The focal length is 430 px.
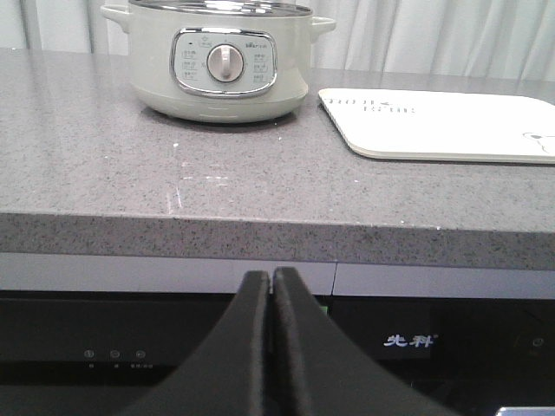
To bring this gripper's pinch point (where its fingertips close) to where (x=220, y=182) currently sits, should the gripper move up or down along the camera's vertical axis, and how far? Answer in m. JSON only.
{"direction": "up", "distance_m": 0.037}

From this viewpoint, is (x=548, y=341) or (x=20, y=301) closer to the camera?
(x=20, y=301)

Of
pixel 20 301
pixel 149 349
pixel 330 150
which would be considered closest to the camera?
pixel 20 301

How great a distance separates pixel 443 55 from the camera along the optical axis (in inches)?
37.26

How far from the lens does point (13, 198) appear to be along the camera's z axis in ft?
1.174

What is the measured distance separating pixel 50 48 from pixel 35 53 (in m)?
0.043

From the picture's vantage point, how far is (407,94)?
709mm

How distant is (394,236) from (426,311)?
0.359ft

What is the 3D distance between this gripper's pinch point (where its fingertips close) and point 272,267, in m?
0.258

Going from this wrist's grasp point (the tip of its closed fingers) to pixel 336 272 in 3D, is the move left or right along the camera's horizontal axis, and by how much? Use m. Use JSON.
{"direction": "right", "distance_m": 0.062}

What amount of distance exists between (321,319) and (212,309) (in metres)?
0.334

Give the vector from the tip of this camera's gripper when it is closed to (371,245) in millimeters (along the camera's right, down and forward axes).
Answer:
(88, 18, 245)

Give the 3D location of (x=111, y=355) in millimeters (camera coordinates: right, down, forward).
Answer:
(-153, 163, 424)

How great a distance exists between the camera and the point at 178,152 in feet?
1.518

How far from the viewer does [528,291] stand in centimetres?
41.1

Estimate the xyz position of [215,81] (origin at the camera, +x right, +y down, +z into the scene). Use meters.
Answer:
(-0.058, -0.121, 0.483)

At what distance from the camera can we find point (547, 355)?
1.492 ft

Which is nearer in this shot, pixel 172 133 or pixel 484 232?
pixel 484 232

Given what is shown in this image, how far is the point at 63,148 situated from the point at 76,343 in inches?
7.73

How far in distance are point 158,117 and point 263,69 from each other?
0.157 metres

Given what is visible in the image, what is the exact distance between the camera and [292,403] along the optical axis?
7.6cm

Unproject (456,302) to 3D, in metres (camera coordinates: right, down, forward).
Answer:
(0.182, 0.109, 0.416)

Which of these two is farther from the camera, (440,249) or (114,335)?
(114,335)

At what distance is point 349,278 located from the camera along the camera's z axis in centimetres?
39.5

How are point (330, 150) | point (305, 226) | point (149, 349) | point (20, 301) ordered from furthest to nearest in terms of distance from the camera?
point (330, 150) → point (149, 349) → point (20, 301) → point (305, 226)

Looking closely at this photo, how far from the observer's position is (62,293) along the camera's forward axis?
0.387 m

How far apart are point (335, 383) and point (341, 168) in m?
0.396
